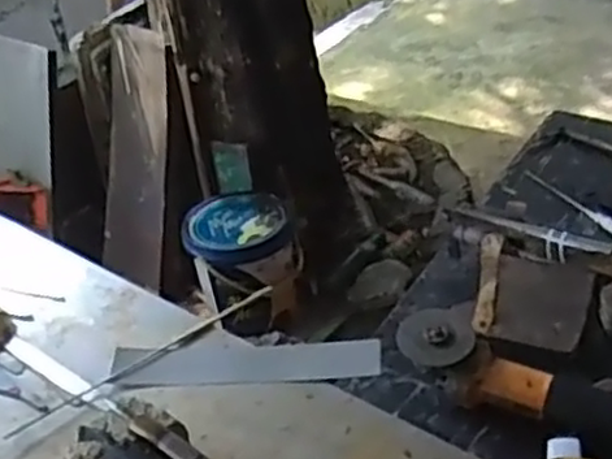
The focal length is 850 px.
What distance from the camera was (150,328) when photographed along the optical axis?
1.011 metres

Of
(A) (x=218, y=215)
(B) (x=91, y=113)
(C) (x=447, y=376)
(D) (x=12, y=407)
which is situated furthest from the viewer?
(B) (x=91, y=113)

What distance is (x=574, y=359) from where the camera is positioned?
3.579 feet

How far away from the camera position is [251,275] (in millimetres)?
1712

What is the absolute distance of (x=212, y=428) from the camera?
88.4 cm

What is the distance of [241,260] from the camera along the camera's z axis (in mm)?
1709

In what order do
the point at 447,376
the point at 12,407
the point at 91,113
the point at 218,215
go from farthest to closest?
the point at 91,113, the point at 218,215, the point at 447,376, the point at 12,407

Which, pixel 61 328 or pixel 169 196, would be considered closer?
pixel 61 328

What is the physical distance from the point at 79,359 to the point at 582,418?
579mm

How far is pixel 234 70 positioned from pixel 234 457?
1107 millimetres

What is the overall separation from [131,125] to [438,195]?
0.774 m

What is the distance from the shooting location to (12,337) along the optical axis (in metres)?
1.028

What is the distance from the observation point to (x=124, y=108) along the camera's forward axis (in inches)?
76.22

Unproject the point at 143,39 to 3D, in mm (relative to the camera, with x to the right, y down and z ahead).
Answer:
(-351, -412, 1864)

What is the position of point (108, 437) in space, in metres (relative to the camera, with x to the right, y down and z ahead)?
(-0.176, 0.186, 0.781)

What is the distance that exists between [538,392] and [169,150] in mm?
1106

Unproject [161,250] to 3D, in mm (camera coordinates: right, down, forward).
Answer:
(-320, 46, 1926)

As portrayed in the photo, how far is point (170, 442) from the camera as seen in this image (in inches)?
30.62

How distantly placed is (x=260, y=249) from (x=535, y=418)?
833 millimetres

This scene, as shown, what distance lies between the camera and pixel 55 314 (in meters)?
1.050

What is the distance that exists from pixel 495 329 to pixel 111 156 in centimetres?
118.7

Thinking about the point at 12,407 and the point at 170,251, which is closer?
the point at 12,407
